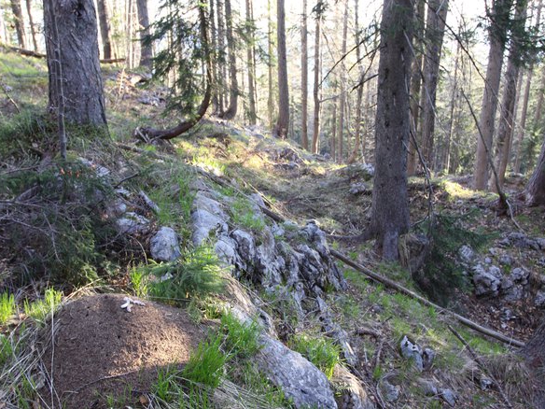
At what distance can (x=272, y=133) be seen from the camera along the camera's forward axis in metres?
16.6

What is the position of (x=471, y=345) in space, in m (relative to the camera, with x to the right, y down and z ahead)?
(2.69, 1.91, 4.97)

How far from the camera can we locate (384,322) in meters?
4.72

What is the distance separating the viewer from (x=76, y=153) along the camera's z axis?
4462 mm

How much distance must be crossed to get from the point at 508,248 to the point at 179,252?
7.51 metres

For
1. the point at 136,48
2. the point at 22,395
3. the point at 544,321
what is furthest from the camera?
the point at 136,48

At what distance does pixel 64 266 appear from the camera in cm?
271

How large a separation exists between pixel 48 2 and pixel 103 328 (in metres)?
4.23

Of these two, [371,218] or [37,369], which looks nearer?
[37,369]

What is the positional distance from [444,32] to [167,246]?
204 inches

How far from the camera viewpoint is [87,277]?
108 inches

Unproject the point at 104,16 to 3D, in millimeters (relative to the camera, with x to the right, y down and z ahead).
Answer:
(-6396, -7136, 13880)

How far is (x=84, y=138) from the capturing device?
475 centimetres

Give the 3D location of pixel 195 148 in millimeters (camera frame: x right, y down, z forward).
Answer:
(-1890, -1384, 8985)

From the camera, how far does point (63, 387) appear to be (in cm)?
190

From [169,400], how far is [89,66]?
4.63 metres

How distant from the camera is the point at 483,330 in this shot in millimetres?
5580

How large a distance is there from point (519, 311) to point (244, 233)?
6058 mm

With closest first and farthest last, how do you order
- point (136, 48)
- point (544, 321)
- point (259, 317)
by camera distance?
1. point (259, 317)
2. point (544, 321)
3. point (136, 48)

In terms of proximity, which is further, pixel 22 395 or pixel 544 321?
pixel 544 321

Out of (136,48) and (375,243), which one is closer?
(375,243)

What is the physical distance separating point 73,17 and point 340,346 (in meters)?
5.18

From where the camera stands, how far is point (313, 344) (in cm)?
318
